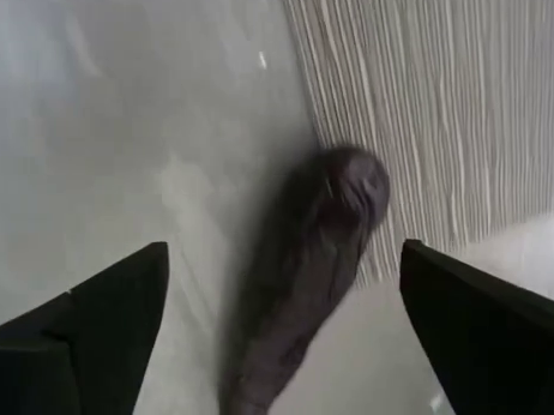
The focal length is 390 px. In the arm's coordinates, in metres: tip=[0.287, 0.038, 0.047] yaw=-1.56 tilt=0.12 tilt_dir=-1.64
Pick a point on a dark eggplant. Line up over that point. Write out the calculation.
Dark eggplant: at (312, 265)
Going straight down, the gripper lands at: (265, 197)
Offset right in the image ~ 0.014 m
Offset up in the image ~ -0.017 m
Image right, in the arm's axes = (cos(yaw), sin(yaw)) = (cos(-1.56), sin(-1.56)) = (0.011, -1.000)
Image up, in the arm's axes = (-sin(yaw), cos(yaw)) = (1.000, 0.011)
Move = offset right * image right + offset up * image up = 0.014 * (0.011, -1.000) + (-0.017) * (1.000, 0.011) = (-0.017, -0.014) m
New position = tip + move = (0.287, 0.038) + (-0.017, -0.014) = (0.270, 0.024) m
Distance to move = sqrt((-0.017)**2 + (-0.014)**2) = 0.022 m
Lined up already (within 0.02 m)? 0.022 >= 0.02, so no
